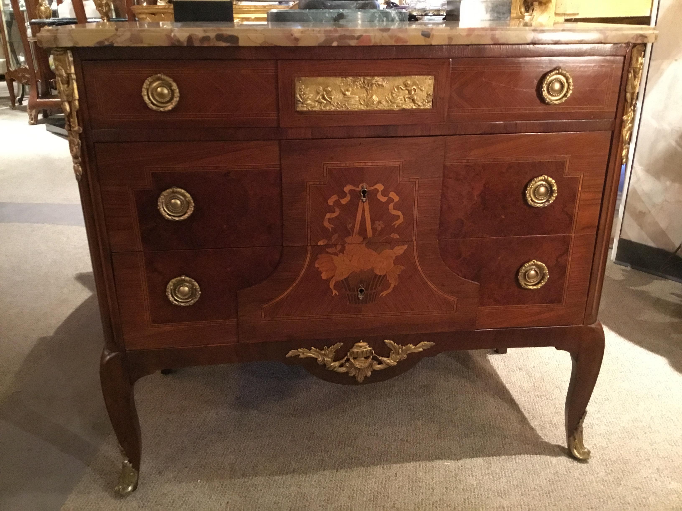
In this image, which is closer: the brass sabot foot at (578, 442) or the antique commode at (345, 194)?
The antique commode is nearer.
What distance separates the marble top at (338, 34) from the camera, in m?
I'd say 1.480 m.
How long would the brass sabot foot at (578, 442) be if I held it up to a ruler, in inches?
That's around 3.8 in.
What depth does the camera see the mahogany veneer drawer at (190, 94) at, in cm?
That's 150.8 cm.
